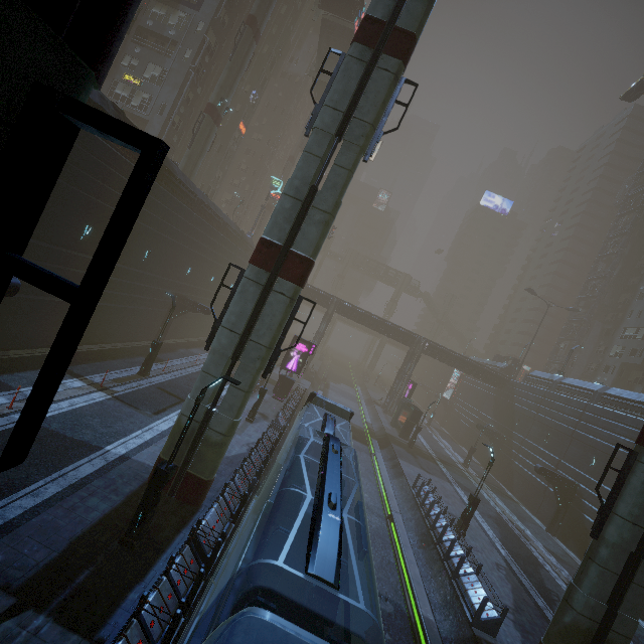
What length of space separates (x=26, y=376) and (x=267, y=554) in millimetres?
15842

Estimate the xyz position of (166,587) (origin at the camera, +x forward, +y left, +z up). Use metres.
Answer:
(8.09, 3.90, -6.66)

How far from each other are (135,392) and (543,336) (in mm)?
81303

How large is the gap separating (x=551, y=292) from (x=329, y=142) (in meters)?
79.6

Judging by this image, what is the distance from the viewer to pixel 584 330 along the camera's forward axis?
5266cm

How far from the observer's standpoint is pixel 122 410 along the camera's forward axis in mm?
16188

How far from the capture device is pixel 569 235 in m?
73.8

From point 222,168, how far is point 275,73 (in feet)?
63.2

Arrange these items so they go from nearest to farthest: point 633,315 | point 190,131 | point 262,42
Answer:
point 190,131 → point 262,42 → point 633,315

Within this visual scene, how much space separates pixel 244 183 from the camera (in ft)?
187

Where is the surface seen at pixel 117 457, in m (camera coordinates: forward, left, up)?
(12.76, 8.11, -5.36)

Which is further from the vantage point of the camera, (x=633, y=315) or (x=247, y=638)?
(x=633, y=315)

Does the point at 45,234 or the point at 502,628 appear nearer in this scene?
the point at 502,628

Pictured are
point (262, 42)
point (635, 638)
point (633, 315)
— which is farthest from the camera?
point (633, 315)

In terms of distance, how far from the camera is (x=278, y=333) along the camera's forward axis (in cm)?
1196

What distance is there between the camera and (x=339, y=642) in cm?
470

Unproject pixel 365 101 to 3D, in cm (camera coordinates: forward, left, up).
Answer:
(1178, -160, 808)

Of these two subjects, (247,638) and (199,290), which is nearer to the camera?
(247,638)

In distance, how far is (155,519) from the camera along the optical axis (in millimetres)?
10719

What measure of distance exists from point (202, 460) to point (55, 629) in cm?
538

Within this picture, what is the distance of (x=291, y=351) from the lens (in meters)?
29.4

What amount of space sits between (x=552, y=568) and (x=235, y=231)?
131 feet

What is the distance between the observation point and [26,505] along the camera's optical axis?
9.19m
